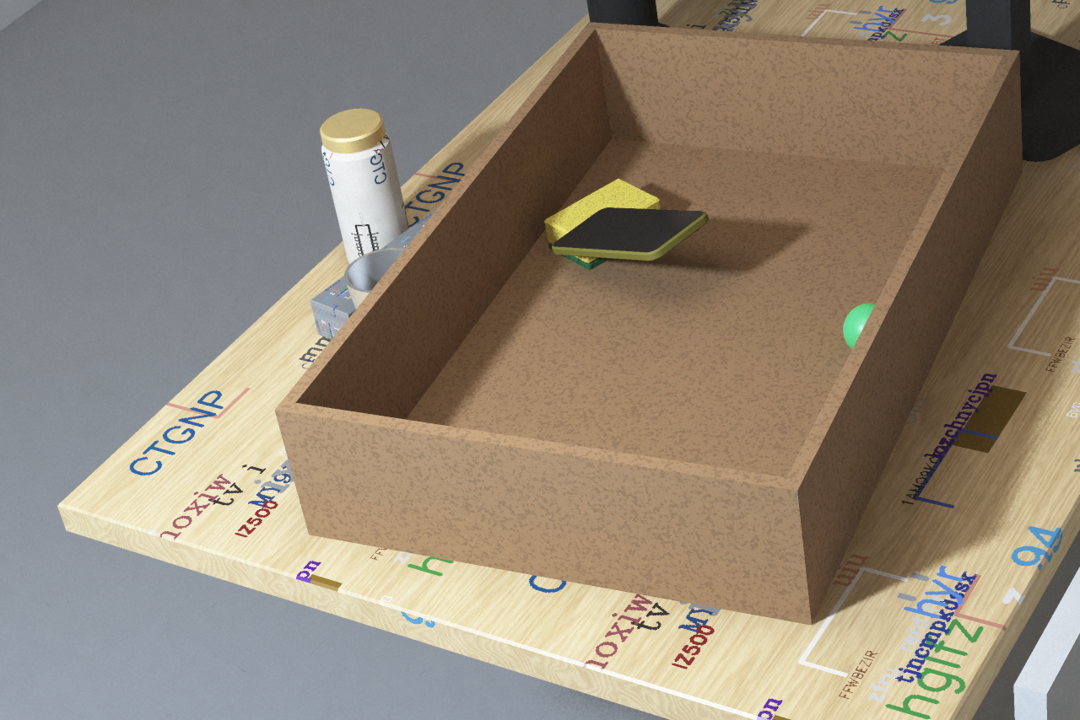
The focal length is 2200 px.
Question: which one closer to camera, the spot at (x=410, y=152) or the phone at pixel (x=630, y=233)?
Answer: phone at pixel (x=630, y=233)

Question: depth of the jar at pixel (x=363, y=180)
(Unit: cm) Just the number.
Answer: 190

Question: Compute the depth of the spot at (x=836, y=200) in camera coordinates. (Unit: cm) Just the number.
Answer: 194

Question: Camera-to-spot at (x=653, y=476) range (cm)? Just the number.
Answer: 149

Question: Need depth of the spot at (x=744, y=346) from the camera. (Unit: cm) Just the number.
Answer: 178

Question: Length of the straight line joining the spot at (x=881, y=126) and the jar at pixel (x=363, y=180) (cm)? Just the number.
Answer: 46

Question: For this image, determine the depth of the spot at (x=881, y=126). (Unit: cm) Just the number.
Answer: 195

